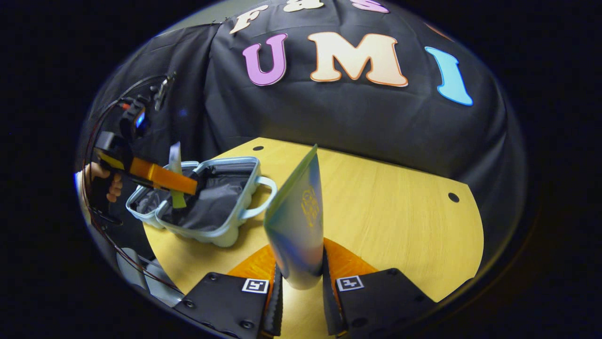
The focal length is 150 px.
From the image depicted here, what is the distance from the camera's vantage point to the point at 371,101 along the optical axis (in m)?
0.472

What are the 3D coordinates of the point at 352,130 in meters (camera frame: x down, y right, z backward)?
(-0.206, 0.215, -0.575)

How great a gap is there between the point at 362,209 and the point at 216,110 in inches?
43.48

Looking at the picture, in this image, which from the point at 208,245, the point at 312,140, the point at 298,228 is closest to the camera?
the point at 298,228

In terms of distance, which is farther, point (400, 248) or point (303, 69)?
point (303, 69)

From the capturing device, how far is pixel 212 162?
48.6 centimetres

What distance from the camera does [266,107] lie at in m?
0.697

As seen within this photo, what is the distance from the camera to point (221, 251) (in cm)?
26.2

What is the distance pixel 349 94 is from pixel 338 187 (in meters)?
0.408

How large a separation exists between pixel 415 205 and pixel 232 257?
0.498 metres

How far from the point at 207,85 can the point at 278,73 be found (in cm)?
66.4

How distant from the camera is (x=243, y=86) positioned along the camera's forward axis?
675 mm

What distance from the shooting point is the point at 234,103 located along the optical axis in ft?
2.519

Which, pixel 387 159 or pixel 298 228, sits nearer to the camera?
pixel 298 228

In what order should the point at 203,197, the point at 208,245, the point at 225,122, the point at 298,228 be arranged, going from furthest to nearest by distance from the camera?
the point at 225,122
the point at 203,197
the point at 208,245
the point at 298,228

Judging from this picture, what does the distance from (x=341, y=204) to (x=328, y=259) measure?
0.973ft

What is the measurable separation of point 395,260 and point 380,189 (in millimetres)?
259

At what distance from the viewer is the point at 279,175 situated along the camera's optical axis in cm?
52.0

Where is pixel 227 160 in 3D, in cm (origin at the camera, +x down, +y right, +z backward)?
(-5.6, -25.9, -48.8)

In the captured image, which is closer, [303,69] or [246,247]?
[246,247]

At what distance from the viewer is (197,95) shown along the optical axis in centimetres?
76.0

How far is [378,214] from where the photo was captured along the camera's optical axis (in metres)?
0.337

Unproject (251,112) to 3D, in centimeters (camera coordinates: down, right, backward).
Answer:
(-39.4, -27.8, -75.8)
